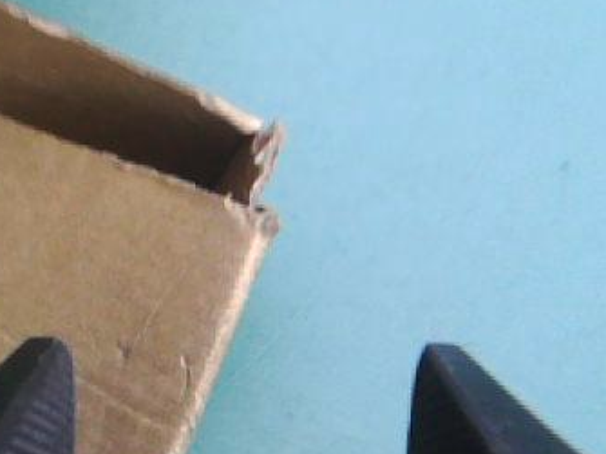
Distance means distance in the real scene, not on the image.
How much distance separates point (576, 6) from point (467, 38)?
40 mm

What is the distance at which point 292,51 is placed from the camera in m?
0.286

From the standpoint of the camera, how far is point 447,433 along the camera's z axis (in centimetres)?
10.6

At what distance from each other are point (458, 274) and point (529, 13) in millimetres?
90

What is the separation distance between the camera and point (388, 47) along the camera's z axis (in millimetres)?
292

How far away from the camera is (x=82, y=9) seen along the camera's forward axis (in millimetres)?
274

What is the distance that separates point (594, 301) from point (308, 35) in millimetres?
127

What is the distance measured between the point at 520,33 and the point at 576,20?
20 mm

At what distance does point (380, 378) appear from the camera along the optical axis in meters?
0.291

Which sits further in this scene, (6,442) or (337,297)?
(337,297)

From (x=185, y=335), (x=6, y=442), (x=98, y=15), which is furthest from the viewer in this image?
(x=98, y=15)

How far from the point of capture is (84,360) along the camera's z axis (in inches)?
7.59

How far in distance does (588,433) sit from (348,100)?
0.430ft

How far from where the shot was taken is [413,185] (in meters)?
0.293

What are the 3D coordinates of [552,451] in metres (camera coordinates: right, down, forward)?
(0.025, 0.023, 0.095)

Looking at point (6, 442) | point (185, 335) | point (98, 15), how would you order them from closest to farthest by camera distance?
point (6, 442) → point (185, 335) → point (98, 15)

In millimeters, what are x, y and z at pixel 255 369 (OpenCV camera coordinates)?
(-15, 45, 284)

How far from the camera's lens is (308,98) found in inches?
11.30

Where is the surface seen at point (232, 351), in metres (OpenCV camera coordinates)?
(-0.022, 0.039, 0.282)

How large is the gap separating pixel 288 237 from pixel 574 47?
0.116 m

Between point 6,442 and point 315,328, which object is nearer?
point 6,442

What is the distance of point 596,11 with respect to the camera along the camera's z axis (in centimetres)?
30.6

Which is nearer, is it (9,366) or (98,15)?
(9,366)
